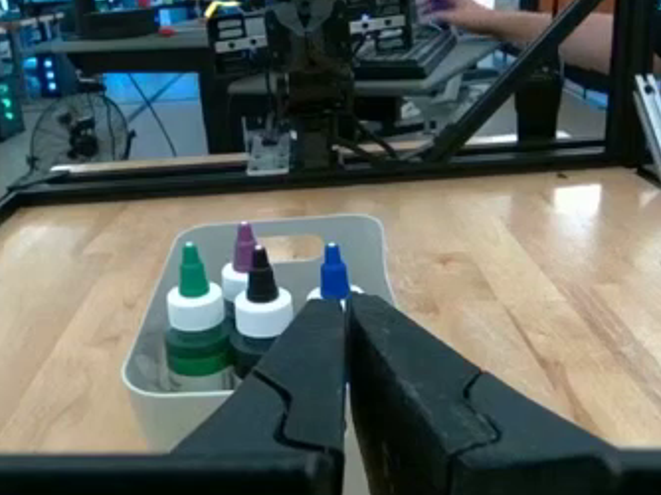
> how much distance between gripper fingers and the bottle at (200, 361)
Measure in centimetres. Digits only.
21.5
